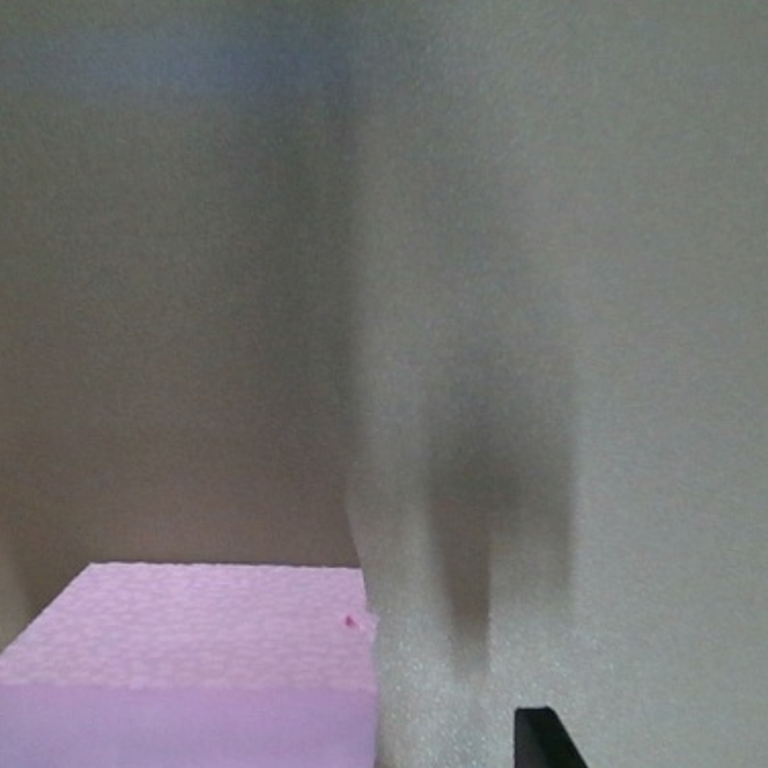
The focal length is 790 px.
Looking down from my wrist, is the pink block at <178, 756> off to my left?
Yep
